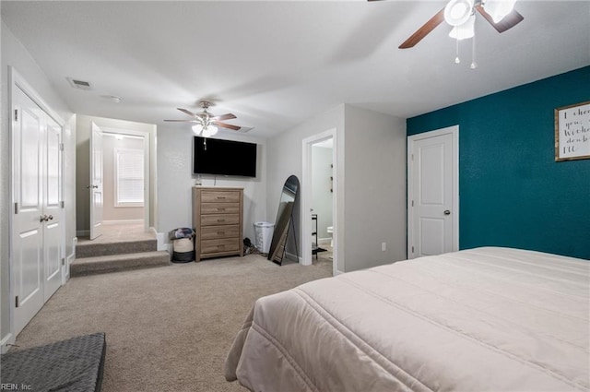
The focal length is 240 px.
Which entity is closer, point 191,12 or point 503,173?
point 191,12

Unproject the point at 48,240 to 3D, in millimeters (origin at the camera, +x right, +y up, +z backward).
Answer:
(-2678, -480, -2660)

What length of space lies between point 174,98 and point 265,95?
1.20 m

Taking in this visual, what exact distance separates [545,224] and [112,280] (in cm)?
530

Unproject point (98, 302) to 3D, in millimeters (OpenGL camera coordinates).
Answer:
(-2115, -1149, -2633)

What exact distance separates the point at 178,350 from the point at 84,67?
2832mm

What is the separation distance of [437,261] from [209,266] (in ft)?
11.5

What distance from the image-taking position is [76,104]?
11.3 feet

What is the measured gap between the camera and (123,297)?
278 centimetres

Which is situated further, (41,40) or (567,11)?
(41,40)

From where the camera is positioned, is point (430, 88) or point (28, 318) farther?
point (430, 88)

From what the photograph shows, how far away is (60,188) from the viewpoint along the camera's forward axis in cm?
302

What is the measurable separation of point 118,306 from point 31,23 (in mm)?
2557

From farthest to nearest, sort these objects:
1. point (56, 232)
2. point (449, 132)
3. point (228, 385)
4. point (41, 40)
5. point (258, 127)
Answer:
point (258, 127)
point (449, 132)
point (56, 232)
point (41, 40)
point (228, 385)

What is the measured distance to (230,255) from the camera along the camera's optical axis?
15.3ft

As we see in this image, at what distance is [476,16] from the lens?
180 centimetres

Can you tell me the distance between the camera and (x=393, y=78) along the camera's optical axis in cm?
270

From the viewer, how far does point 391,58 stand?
2289 mm

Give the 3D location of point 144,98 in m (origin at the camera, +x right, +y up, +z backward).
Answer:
(-1.99, 1.29, -3.23)

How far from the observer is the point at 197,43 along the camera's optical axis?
210cm

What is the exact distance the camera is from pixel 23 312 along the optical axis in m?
2.09

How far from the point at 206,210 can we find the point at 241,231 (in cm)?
78

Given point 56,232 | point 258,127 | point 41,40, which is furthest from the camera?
point 258,127
